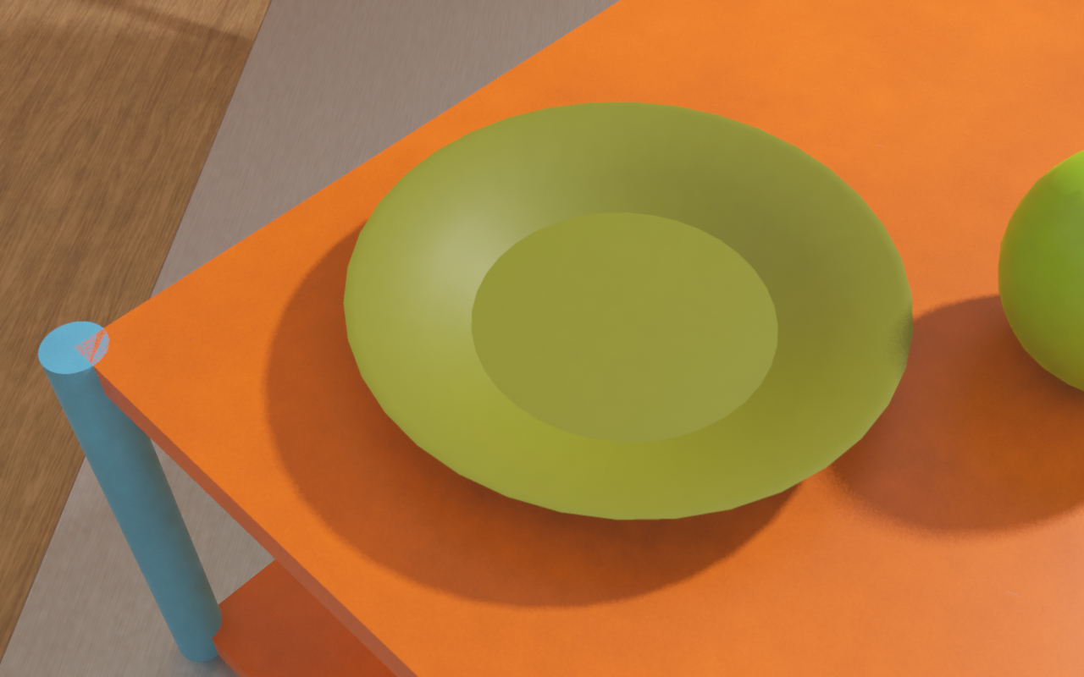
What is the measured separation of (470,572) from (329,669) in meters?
0.18

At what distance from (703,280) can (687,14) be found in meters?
0.14

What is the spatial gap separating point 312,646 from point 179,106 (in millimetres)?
1682

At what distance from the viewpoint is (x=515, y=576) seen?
31.2 cm

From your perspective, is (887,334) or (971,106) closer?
(887,334)

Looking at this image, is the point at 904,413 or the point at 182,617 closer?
the point at 904,413

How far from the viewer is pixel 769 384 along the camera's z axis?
1.130 ft

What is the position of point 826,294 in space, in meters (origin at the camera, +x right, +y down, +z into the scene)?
(0.081, -0.013, 0.359)

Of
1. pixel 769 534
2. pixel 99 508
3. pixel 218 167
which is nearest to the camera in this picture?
pixel 769 534

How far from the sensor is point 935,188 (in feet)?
1.32

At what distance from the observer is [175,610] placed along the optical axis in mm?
459

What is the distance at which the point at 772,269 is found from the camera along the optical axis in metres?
0.37

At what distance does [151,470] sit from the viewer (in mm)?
402

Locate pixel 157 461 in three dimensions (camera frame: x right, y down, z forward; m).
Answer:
(-0.124, 0.040, 0.406)

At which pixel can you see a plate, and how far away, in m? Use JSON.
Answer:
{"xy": [628, 310], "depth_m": 0.364}

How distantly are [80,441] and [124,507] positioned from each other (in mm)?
34

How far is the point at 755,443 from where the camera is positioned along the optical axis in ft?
1.06

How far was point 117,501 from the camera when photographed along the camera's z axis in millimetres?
405
